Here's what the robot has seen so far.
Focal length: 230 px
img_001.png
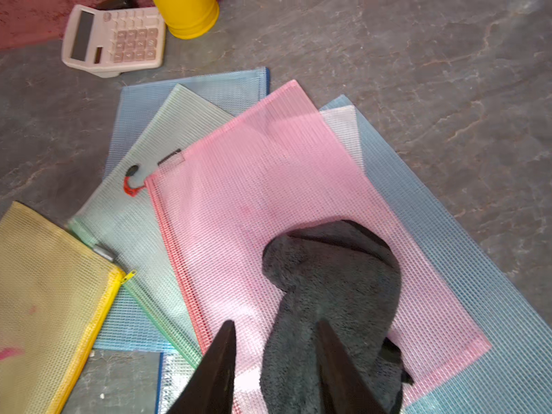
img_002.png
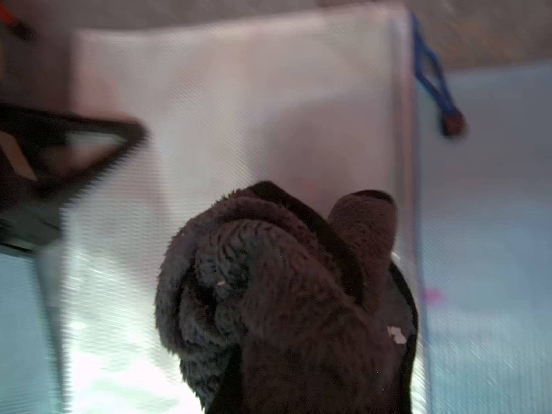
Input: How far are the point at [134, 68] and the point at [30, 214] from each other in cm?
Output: The distance is about 12.1 cm.
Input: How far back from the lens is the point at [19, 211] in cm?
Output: 12.1 cm from the camera.
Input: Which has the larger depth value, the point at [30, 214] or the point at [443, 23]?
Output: It's the point at [443, 23].
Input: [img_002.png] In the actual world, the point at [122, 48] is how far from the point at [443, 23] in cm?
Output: I'd say 24.1 cm.
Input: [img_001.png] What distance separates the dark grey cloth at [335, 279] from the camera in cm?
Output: 22.1 cm.
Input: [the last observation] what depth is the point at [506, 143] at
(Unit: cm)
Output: 15.9 cm.
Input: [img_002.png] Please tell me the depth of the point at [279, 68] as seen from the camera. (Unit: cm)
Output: That's 17.1 cm.
